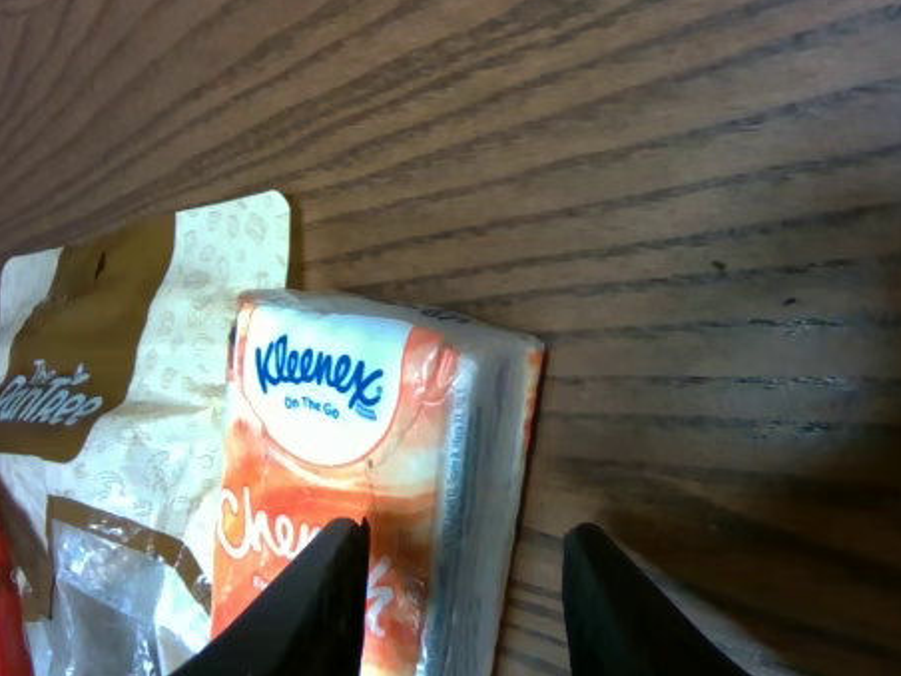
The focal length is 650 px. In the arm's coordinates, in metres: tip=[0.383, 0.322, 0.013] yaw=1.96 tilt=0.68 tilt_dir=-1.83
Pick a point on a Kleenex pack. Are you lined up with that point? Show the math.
Kleenex pack: pixel (361, 429)
Where the gripper would land if it went straight down: (484, 544)
Gap right in the image ≈ -0.018 m
Gap up in the image ≈ 0.016 m
Image right, in the arm's axes = (cos(yaw), sin(yaw)) = (cos(1.96), sin(1.96)) = (-0.379, 0.925)
Image up, in the arm's axes = (-sin(yaw), cos(yaw)) = (-0.925, -0.379)
Move = gap right × image right + gap up × image up = -0.018 × (-0.379, 0.925) + 0.016 × (-0.925, -0.379) = (-0.008, -0.023) m
New position = tip + move = (0.383, 0.322) + (-0.008, -0.023) = (0.375, 0.299) m
Distance to move = √((-0.008)² + (-0.023)²) = 0.024 m
Lined up (within 0.02 m)? 0.024 ≥ 0.02, so no
